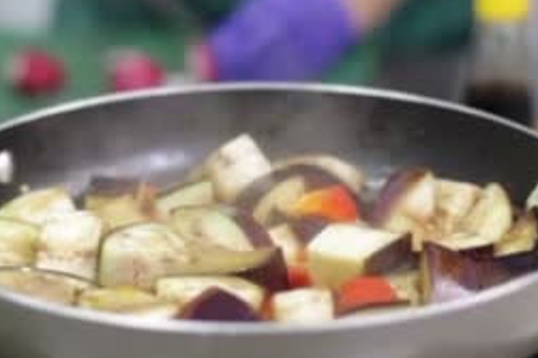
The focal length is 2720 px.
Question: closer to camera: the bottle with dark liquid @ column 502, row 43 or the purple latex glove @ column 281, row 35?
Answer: The bottle with dark liquid.

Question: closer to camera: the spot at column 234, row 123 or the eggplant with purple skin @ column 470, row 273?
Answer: The eggplant with purple skin @ column 470, row 273.

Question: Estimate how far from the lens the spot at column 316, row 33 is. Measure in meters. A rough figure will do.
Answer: Approx. 2.03 meters.

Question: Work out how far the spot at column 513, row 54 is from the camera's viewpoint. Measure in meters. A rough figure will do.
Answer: Approx. 1.57 meters.

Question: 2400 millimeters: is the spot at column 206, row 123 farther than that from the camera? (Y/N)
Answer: N.

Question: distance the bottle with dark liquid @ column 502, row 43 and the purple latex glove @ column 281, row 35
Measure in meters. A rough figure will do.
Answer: Approx. 0.45 meters.

